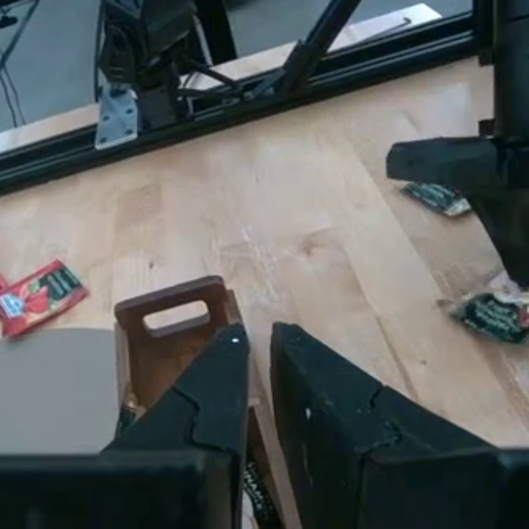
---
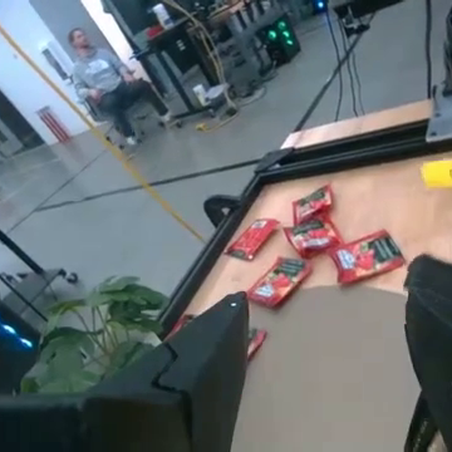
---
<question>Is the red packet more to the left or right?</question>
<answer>right</answer>
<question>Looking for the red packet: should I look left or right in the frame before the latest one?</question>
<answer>left</answer>
